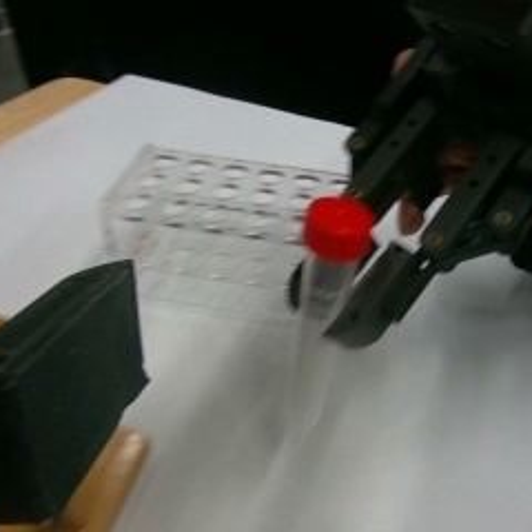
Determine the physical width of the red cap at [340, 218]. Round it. My estimate is 0.02 metres.
